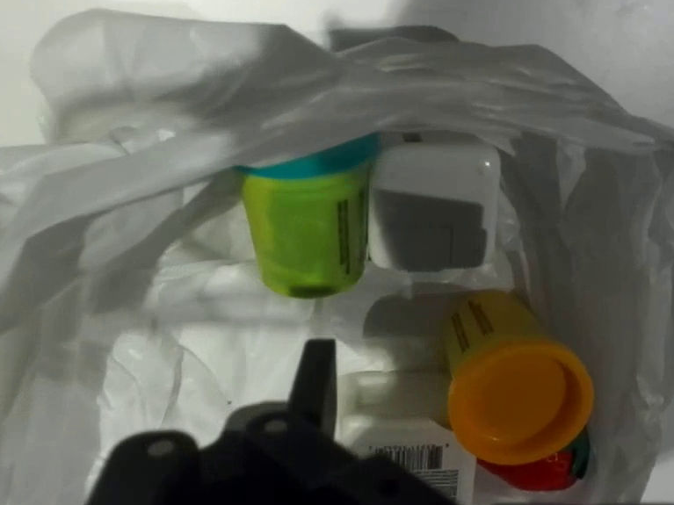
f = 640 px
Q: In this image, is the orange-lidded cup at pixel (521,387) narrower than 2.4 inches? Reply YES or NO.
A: YES
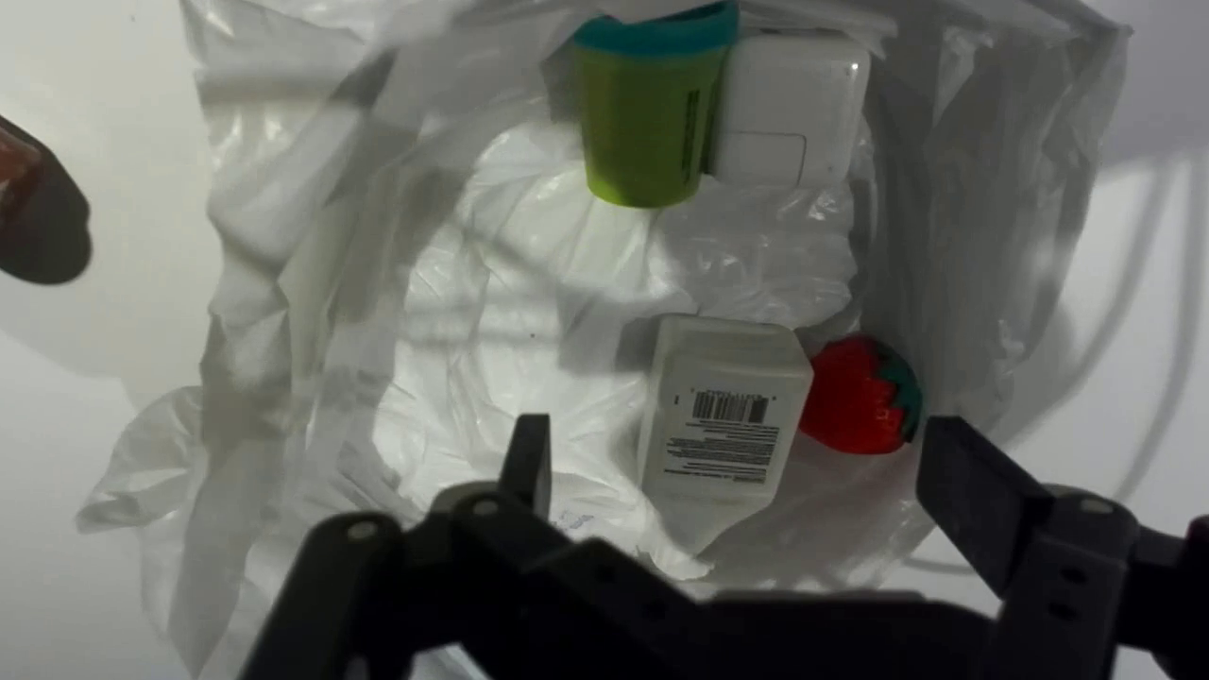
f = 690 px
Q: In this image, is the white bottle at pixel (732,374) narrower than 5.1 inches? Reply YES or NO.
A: YES
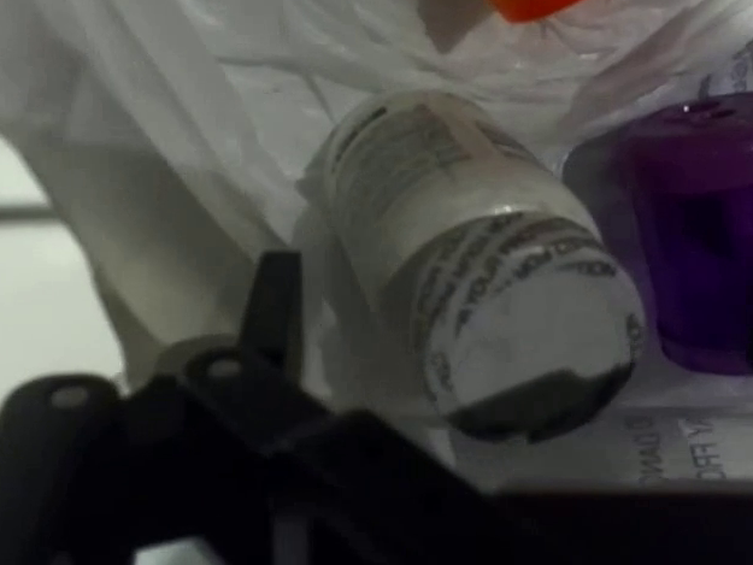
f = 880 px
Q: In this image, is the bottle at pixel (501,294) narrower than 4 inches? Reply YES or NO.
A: YES
